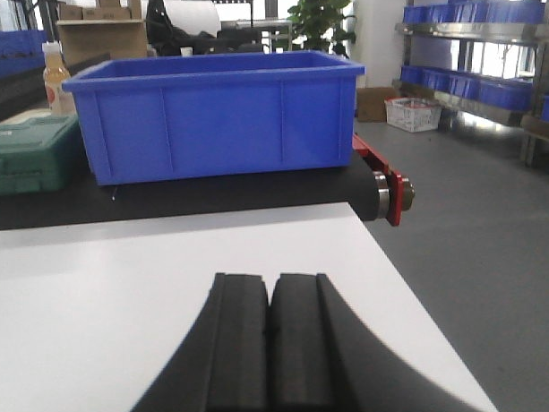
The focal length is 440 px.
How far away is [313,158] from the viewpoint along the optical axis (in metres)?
0.762

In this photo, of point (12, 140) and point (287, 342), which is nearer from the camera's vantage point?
point (287, 342)

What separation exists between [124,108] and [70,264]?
0.821 feet

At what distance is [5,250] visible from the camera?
63.3 centimetres

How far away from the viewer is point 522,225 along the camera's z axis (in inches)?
88.85

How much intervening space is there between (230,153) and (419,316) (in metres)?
0.408

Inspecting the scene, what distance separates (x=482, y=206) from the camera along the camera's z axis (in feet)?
8.137

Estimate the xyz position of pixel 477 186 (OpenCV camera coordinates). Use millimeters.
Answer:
(1247, -120, 2744)

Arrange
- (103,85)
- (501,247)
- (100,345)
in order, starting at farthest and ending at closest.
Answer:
(501,247)
(103,85)
(100,345)

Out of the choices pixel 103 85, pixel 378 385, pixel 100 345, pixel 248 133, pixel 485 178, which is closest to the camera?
pixel 378 385

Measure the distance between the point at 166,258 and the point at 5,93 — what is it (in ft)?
3.365

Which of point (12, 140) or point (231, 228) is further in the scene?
point (12, 140)

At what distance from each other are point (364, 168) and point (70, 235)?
0.488m

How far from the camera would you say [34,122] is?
861 mm

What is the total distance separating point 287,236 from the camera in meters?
0.641

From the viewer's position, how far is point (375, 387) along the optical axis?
7.4 centimetres

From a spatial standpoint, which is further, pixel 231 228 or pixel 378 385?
pixel 231 228

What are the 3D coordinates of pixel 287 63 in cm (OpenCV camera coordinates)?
(2.8, -32.7, 100.2)

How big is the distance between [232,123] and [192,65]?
0.335 metres

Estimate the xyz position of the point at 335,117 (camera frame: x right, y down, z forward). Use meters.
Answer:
(0.101, -0.147, 0.735)

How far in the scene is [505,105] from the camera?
3.030 metres

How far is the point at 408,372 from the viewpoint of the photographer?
0.268 ft

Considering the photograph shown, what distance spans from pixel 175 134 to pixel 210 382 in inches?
26.35
